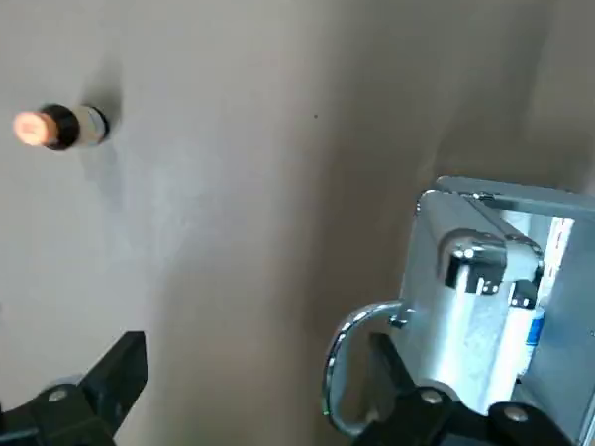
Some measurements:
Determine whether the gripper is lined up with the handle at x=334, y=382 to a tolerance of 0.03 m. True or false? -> False.
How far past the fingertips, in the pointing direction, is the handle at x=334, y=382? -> Roughly 0.086 m.
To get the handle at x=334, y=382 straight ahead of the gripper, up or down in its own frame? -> Down.
